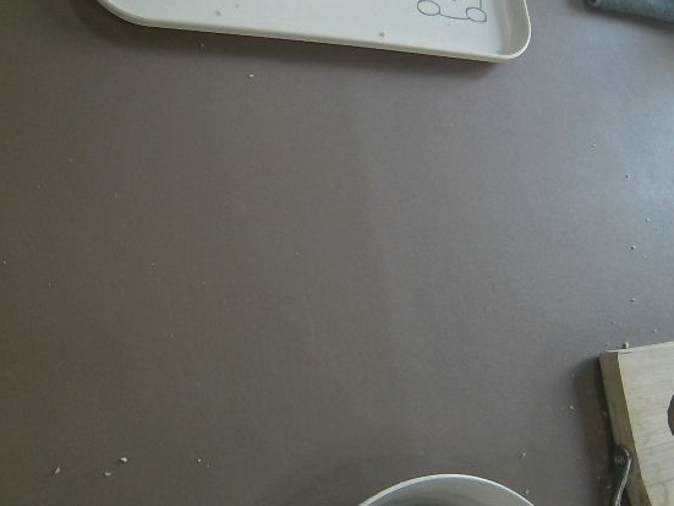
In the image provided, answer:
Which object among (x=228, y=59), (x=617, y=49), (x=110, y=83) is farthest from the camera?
(x=617, y=49)

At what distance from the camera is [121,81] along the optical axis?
303 millimetres

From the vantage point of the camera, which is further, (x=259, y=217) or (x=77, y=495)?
(x=259, y=217)

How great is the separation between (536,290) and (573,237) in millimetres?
56

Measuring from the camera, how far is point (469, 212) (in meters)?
0.38

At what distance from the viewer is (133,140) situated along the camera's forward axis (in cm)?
29.9

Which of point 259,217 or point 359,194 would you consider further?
point 359,194

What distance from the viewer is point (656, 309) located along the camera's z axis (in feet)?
1.41

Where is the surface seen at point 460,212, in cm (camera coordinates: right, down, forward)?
(8.1, -2.7, 37.6)

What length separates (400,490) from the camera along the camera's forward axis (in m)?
0.29

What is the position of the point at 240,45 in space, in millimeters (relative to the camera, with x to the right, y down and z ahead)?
(-58, -124, 337)

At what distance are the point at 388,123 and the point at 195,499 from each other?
24.5 cm

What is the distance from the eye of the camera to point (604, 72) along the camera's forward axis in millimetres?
465

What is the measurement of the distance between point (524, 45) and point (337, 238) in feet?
0.70

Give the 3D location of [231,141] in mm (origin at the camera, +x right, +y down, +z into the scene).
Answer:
(-60, -63, 322)

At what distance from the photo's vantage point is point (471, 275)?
1.208ft

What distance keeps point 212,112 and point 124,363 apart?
14.5 centimetres

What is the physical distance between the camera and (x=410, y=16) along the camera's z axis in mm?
393

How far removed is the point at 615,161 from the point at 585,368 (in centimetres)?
16.7

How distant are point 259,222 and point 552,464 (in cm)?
23.6

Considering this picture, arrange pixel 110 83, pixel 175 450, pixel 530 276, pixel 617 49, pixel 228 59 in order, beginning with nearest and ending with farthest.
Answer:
pixel 175 450 < pixel 110 83 < pixel 228 59 < pixel 530 276 < pixel 617 49

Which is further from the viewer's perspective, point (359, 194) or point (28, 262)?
point (359, 194)

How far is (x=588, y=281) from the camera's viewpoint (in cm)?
40.8
